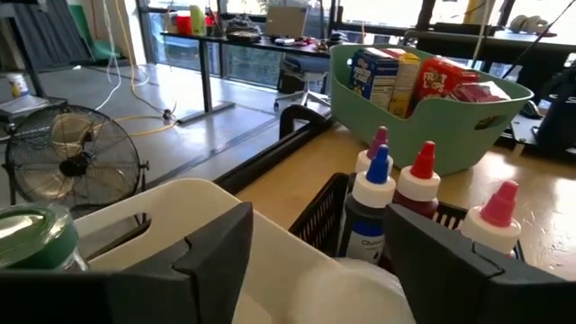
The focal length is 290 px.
Q: Gripper needs to face the green-lidded jar @ (x=32, y=238). What's the shift across and up/down?
A: left 11.5 cm, down 1.3 cm
Q: From the camera, how far is the green-lidded jar @ (x=32, y=238)?
A: 11.8 cm
